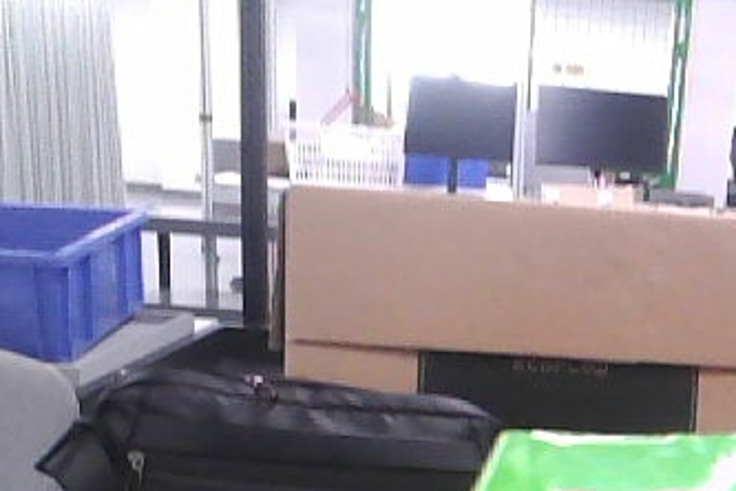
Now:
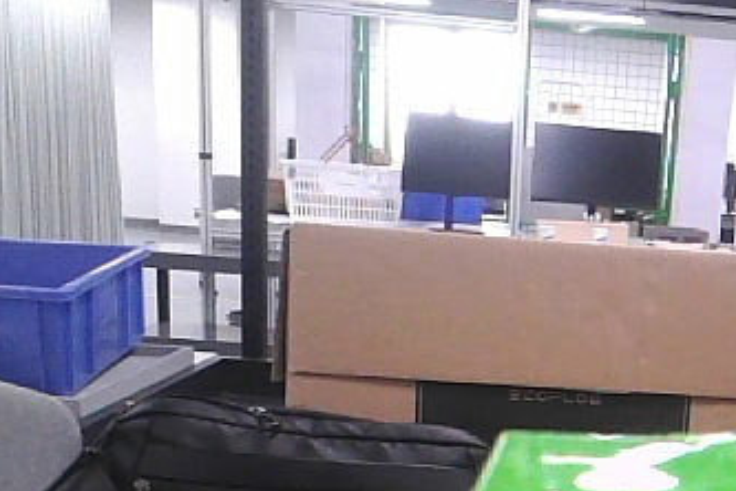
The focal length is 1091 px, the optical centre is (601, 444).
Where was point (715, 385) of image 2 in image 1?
[723, 355]
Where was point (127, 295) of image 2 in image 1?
[125, 260]
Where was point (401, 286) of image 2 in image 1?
[401, 253]
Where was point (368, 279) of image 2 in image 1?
[367, 246]
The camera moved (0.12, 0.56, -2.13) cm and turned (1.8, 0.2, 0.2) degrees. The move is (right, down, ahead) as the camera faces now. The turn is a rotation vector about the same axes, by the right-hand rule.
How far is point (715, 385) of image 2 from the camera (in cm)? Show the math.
Match in image 1: (723, 355)
Lens distortion: small
With the camera's turn undone = (723, 355) rotated by (-1.8, -0.2, -0.2) degrees = (719, 389)
Parallax in x = 719 − 715 = 4 px, too small to triangulate
Estimated depth ≈ 97.2 cm
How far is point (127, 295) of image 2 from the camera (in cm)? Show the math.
Match in image 1: (125, 260)
Lens distortion: small
With the camera's turn undone = (125, 260) rotated by (-1.8, -0.2, -0.2) degrees = (122, 296)
Parallax in x = 122 − 127 = -5 px, too small to triangulate
Estimated depth ≈ 172.3 cm
